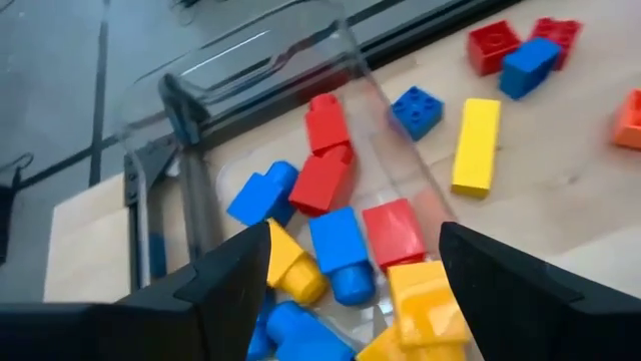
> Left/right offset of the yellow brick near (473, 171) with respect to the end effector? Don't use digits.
Right: ten centimetres
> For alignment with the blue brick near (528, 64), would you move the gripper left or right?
Right
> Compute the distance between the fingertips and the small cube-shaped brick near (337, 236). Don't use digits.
Eleven centimetres
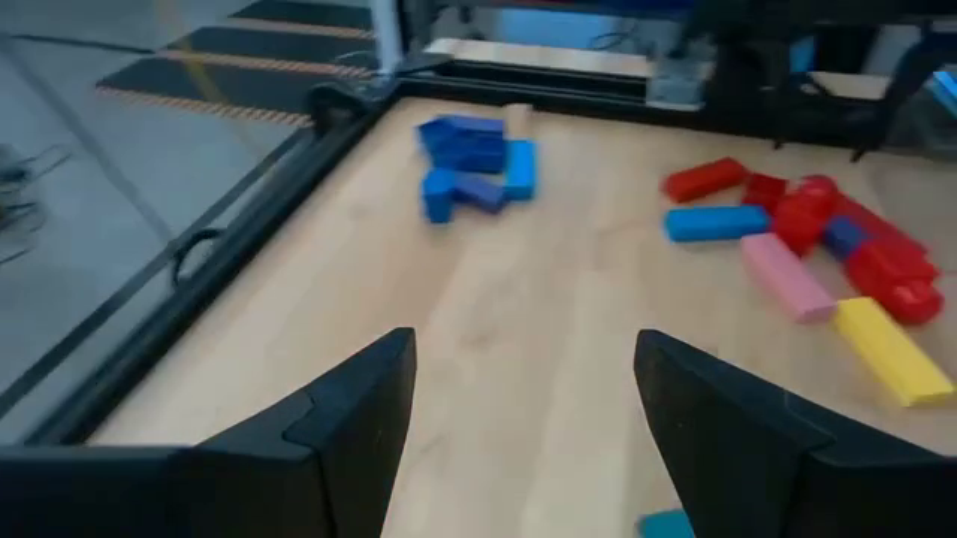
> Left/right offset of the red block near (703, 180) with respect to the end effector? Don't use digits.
Right: eighteen centimetres
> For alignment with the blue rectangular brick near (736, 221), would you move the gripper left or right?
Right
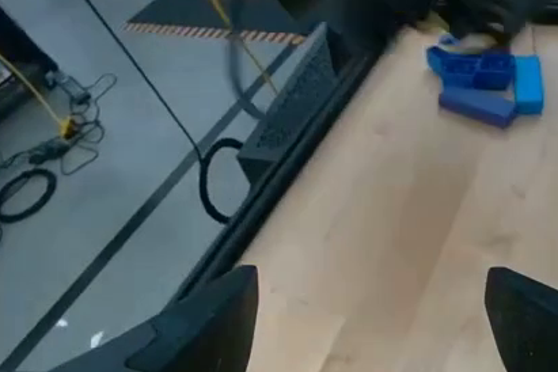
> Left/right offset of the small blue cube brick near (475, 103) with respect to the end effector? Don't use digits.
Right: thirteen centimetres
